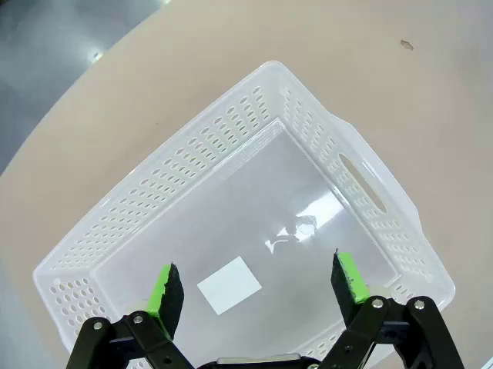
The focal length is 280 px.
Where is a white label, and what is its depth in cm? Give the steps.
Pixel: (229, 285)
Opposite edges: (218, 269), (240, 302)
Apparent size = √((240 − 218)² + (302 − 269)²) = 40 px
Actual size ≈ 3.7 cm
Depth = focal length × actual size / apparent size = 280 × 3.7 / 40 = 25.9 cm
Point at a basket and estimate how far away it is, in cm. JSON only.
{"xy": [316, 115], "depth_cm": 18.5}
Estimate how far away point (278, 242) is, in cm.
24.3
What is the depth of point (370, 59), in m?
0.243
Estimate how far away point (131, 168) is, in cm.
27.3
